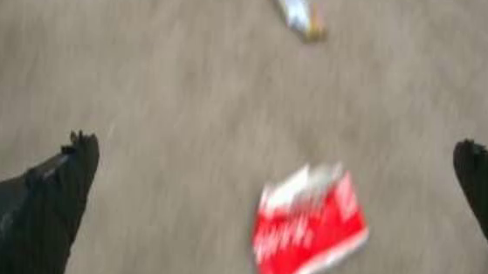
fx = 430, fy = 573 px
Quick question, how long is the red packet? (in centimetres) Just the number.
15.7

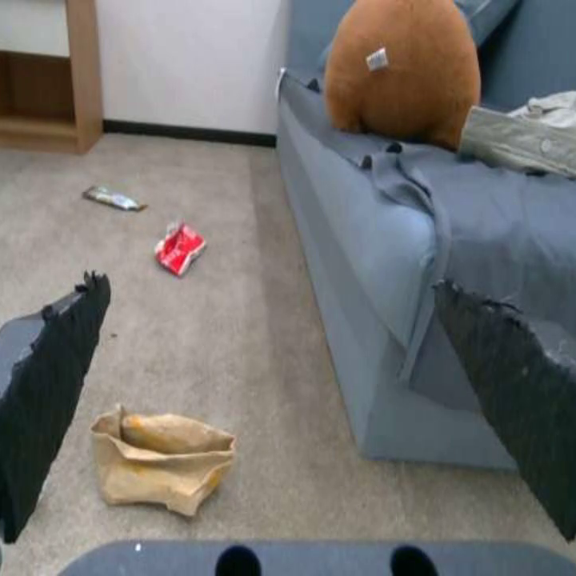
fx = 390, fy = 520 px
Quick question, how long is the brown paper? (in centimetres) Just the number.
17.8

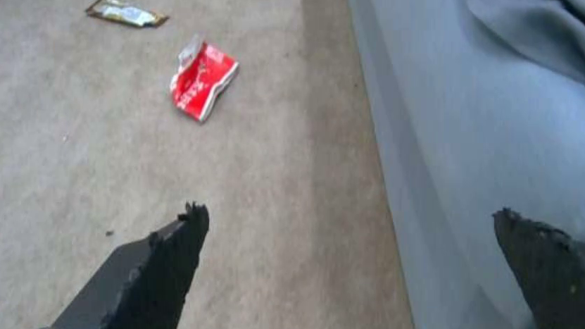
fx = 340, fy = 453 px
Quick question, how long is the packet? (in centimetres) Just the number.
15.3

